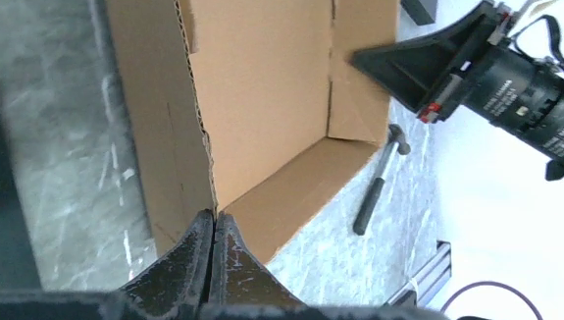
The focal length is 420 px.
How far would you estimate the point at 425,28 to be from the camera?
0.69m

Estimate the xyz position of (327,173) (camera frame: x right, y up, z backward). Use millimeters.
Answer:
(39, -12, -391)

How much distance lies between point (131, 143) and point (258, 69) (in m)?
0.13

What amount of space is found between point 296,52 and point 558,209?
0.55 meters

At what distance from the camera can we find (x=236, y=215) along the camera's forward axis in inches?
13.03

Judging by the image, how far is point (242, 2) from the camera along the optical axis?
323 millimetres

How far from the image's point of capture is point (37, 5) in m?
0.22

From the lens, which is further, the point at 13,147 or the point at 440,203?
the point at 440,203

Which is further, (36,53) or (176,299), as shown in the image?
(36,53)

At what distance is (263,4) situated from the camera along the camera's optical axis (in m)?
0.34

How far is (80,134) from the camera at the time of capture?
24.4cm

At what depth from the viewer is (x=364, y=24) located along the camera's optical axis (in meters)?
0.41

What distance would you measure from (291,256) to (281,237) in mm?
122

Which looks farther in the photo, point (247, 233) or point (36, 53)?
point (247, 233)

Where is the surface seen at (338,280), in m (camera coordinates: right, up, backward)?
(0.064, -0.139, -0.496)

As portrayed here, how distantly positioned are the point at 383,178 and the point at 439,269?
0.32 metres

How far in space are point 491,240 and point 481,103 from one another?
48.6 cm

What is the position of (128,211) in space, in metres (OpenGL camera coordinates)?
(-0.102, -0.034, -0.271)

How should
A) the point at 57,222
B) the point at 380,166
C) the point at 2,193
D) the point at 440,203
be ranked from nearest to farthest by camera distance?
the point at 2,193 → the point at 57,222 → the point at 380,166 → the point at 440,203

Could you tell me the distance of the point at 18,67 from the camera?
21.4cm

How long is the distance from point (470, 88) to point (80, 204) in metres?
0.31

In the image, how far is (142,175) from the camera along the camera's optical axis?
0.26m

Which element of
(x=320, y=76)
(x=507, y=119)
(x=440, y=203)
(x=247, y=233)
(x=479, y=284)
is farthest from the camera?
(x=440, y=203)
